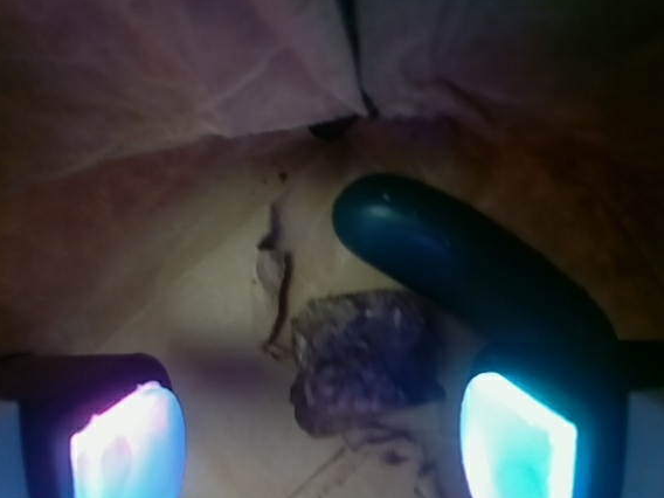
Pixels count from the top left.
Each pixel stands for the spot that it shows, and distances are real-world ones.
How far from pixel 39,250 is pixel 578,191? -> 13.5 cm
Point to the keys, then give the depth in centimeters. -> I'd need a view that shows the keys, and this one doesn't.
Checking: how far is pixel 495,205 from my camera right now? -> It's about 9.8 cm away.
